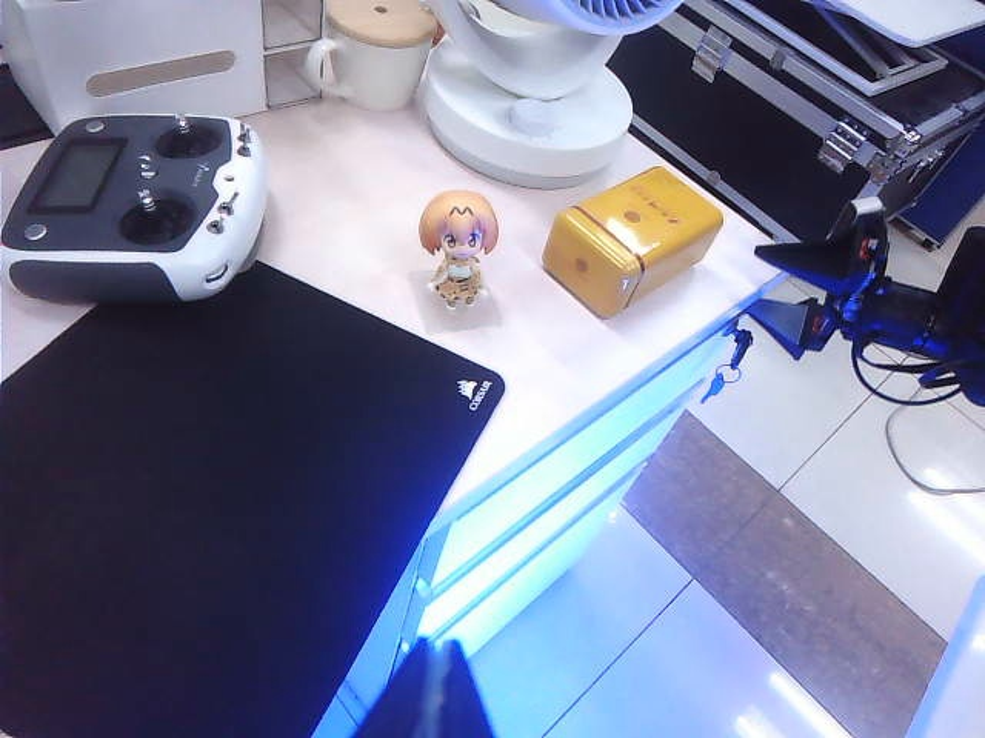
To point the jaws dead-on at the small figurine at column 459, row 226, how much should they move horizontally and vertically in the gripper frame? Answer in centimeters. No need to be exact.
3 centimeters left and 6 centimeters down
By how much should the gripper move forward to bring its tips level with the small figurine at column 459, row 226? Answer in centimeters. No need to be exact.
40 centimeters
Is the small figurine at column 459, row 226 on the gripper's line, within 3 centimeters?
no
